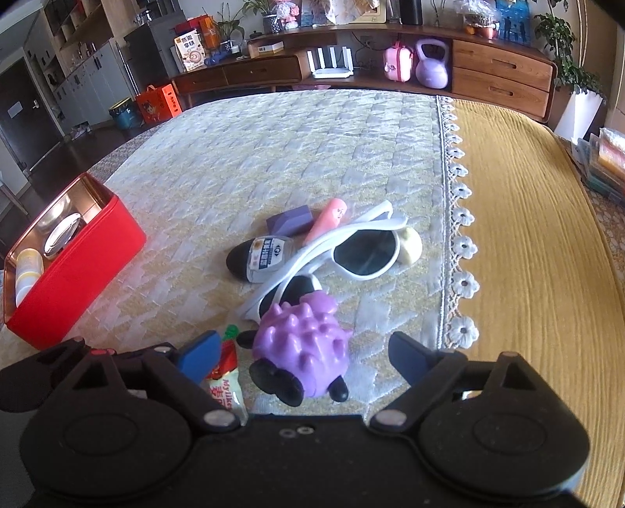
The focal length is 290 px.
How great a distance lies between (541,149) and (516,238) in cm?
20.0

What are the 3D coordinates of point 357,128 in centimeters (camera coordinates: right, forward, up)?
(6.3, 32.9, 17.2)

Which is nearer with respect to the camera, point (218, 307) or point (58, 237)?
point (218, 307)

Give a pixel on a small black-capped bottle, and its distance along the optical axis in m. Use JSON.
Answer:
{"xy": [262, 258], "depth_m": 0.204}

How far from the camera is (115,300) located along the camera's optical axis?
23.0cm

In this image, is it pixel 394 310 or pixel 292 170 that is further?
pixel 292 170

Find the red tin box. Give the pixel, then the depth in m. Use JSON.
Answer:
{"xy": [78, 266], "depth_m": 0.210}

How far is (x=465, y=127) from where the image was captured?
30.7cm

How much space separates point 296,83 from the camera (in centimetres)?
146.5

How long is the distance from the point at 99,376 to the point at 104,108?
3781 mm

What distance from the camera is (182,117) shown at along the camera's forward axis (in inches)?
18.36

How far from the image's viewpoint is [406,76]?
3.871 ft

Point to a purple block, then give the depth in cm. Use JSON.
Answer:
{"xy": [291, 223], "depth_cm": 22.4}

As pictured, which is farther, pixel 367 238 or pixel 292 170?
pixel 292 170

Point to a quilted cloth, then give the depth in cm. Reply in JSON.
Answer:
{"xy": [274, 156], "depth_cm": 31.8}

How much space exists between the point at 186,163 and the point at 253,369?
0.327 m

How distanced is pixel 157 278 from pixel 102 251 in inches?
2.67

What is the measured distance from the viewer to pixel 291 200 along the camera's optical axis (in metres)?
0.263

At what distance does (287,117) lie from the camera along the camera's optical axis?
38.6cm

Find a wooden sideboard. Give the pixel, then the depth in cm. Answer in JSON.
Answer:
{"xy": [500, 65], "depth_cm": 84.8}

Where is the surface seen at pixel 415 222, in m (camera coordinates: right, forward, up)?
(0.088, 0.222, 0.036)

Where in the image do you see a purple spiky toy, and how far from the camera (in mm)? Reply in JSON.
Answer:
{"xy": [303, 348], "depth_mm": 129}

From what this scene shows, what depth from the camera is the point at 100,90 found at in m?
2.166
